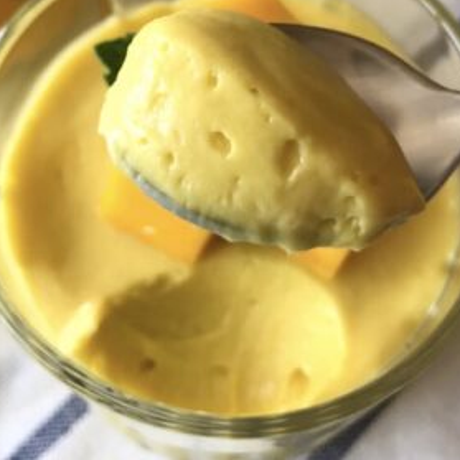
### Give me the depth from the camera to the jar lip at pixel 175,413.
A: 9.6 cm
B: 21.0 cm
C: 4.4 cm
B

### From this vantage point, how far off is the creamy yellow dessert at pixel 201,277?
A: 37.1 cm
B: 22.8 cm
B

